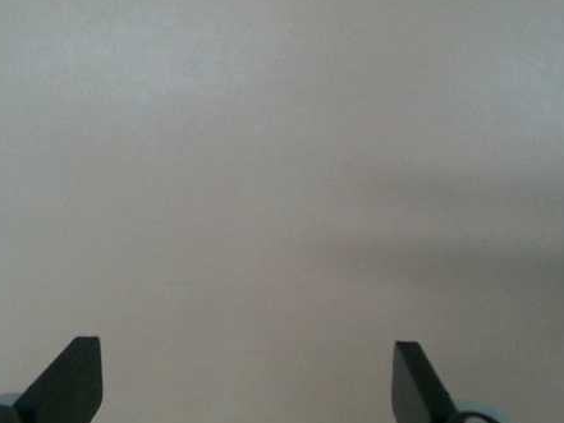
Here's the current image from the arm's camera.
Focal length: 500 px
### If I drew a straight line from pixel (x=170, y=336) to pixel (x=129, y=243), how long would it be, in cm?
14 cm

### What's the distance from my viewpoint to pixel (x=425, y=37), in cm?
60 cm

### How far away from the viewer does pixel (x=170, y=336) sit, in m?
0.68 m

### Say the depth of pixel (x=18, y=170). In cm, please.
65 cm

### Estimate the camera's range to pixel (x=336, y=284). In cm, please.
66 cm

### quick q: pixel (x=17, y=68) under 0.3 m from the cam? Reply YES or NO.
NO

